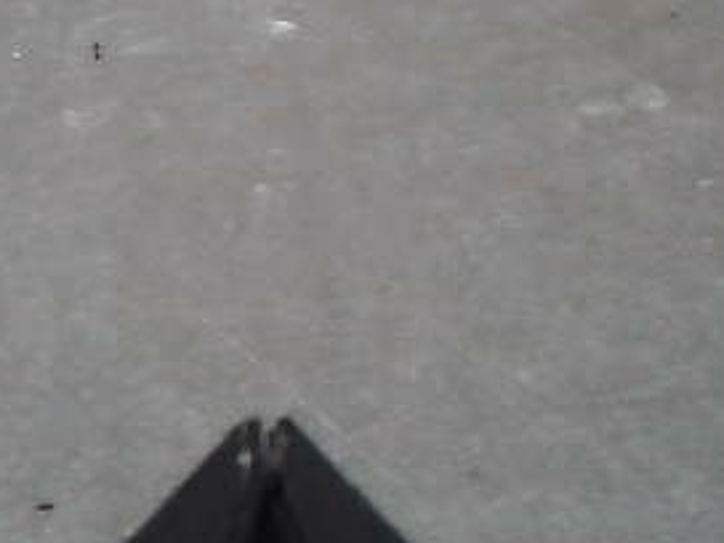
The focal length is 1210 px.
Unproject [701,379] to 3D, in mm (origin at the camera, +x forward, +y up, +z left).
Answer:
(316, -27, -85)

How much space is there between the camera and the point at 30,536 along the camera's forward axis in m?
0.27

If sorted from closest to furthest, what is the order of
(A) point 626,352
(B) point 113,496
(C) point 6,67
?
(B) point 113,496 < (A) point 626,352 < (C) point 6,67

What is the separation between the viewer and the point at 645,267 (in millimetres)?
355

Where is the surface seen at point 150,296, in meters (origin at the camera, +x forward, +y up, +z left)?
(0.342, -0.007, 0.060)

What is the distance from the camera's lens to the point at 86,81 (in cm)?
45.1

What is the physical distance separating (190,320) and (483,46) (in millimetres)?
197

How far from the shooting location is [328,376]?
0.32 m

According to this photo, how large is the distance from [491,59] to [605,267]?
13.7cm

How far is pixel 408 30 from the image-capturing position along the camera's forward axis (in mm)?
485

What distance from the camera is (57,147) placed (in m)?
0.41

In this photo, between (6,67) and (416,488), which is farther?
(6,67)

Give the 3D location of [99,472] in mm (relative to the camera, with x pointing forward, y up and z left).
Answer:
(286, -48, 62)

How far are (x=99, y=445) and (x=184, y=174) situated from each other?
0.418 ft

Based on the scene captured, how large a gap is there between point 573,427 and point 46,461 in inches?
5.04

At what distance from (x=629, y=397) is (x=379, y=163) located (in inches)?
5.06

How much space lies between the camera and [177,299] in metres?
0.34

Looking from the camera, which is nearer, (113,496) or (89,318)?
(113,496)

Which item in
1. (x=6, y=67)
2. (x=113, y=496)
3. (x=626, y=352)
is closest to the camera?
(x=113, y=496)

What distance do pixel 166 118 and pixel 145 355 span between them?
132 millimetres

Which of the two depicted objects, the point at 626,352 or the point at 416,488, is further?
the point at 626,352

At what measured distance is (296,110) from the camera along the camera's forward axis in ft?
1.42

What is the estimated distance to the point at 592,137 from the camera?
0.42 m
